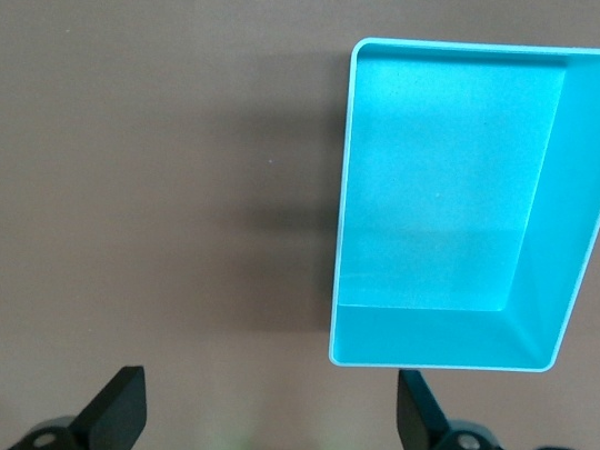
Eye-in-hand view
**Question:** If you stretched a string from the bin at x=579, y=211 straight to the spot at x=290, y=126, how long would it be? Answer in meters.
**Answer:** A string stretched from the bin at x=579, y=211 to the spot at x=290, y=126 would measure 0.299 m.

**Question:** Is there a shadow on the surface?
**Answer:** Yes, there is a dark shadow on the surface.

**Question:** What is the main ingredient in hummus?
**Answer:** Chickpeas

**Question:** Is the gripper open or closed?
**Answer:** Open

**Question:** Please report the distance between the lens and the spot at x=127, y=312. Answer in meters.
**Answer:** As far as I can tell, the spot at x=127, y=312 is 0.549 m from the camera.

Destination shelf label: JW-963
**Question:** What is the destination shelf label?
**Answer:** JW-963

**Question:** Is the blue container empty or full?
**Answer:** Empty

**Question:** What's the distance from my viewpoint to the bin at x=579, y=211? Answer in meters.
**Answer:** In camera coordinates, the bin at x=579, y=211 has a depth of 0.410 m.

